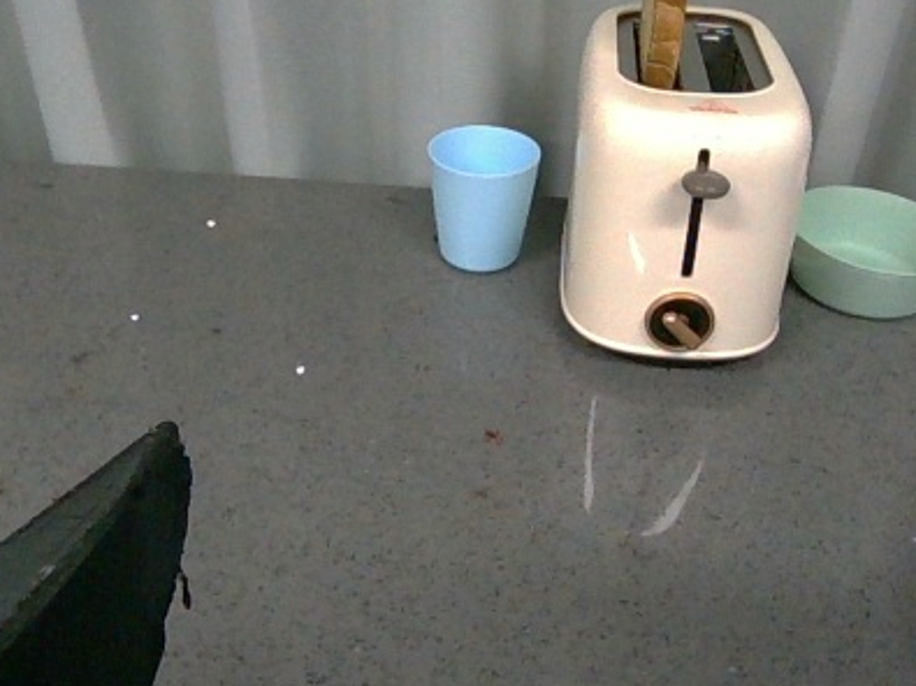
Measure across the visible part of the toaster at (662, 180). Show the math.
Physical size ~ 12.7 cm
Edge pixels: (572, 171), (801, 196)
Apparent size = sqrt((801 - 572)**2 + (196 - 171)**2) = 230 px
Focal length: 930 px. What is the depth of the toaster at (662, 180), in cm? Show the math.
Depth = focal length * physical size / apparent size = 930 * 12.7 / 230 = 51.4 cm
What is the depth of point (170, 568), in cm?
9.4
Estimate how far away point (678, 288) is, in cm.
52.8
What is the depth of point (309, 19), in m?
0.71
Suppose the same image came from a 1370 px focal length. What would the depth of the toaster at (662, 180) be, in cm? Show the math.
Depth = focal length * physical size / apparent size = 1370 * 12.7 / 230 = 75.6 cm
